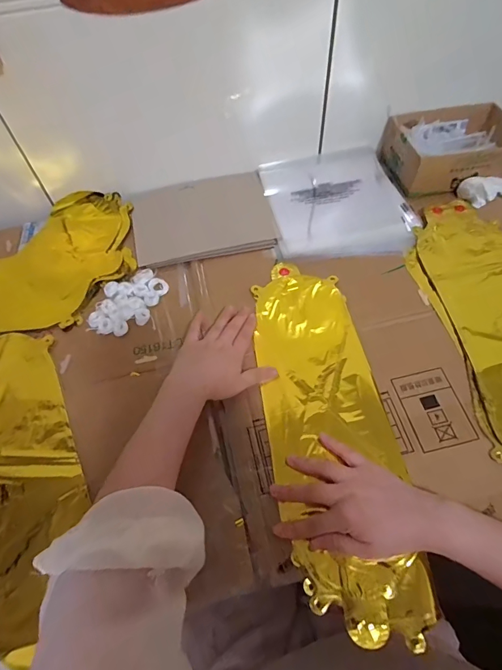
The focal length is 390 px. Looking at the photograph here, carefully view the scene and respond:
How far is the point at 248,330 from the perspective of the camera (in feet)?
1.668

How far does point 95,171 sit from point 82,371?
0.352m

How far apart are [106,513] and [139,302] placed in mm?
306

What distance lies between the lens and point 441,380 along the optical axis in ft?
1.530

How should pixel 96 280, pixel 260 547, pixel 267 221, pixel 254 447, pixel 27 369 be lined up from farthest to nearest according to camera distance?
pixel 267 221, pixel 96 280, pixel 27 369, pixel 254 447, pixel 260 547

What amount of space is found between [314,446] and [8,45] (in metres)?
0.628

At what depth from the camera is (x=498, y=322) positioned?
1.659ft

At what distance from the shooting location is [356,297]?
1.735ft

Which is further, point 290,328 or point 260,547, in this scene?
point 290,328

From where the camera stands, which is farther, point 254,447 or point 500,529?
point 254,447

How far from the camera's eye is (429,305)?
1.710ft

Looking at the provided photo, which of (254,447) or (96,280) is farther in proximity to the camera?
(96,280)

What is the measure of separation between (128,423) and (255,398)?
0.494ft

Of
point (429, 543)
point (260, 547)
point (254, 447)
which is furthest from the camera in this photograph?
point (254, 447)

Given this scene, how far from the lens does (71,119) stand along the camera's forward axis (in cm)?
58.8

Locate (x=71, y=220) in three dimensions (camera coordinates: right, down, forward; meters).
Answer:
(-0.293, -0.186, 0.637)

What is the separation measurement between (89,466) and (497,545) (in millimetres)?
402

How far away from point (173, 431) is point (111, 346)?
18.3 centimetres

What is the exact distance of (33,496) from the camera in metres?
0.410

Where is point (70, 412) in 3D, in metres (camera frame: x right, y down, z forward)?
(-0.211, 0.091, 0.457)

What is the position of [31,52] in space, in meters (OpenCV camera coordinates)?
(-0.292, -0.376, 0.519)

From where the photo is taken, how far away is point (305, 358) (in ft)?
1.594

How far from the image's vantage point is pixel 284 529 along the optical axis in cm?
38.9
